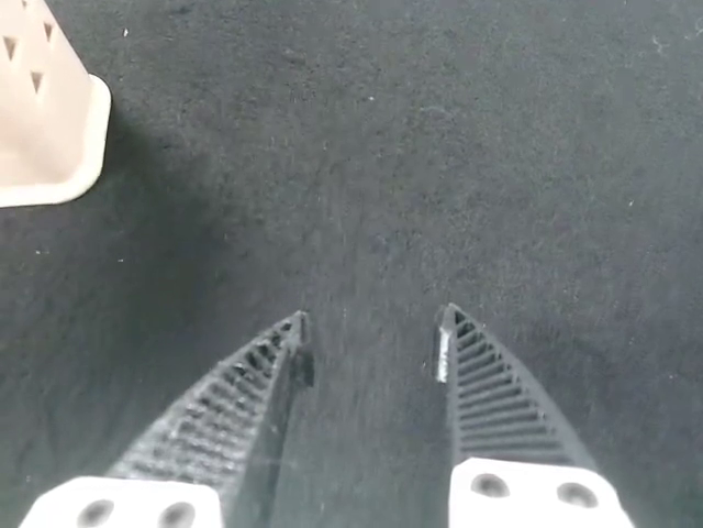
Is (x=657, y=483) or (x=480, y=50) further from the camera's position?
(x=480, y=50)

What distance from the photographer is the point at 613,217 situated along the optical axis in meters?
0.231

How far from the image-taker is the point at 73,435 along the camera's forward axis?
7.73 inches

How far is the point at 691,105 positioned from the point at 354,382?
222mm

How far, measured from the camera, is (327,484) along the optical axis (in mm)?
191

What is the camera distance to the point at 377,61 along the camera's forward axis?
26.9 centimetres

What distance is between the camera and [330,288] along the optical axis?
0.737 feet

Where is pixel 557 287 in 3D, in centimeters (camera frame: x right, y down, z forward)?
(9.4, 1.4, 22.2)

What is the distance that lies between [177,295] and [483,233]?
142 millimetres

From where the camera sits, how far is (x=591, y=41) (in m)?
0.271

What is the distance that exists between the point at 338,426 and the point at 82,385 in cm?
10.5

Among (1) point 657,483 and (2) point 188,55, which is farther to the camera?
(2) point 188,55

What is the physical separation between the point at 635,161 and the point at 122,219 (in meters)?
0.246

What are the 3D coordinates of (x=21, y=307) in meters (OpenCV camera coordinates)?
(-0.141, 0.022, 0.218)

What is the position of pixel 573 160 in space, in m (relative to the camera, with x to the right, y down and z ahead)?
(0.111, -0.047, 0.243)

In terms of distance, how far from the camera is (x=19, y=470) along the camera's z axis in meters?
0.191

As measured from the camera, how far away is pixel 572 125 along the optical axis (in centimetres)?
25.0

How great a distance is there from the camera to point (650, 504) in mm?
186

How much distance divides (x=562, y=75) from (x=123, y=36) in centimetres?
24.3

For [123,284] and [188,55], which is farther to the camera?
[188,55]

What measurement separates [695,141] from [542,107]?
76 mm
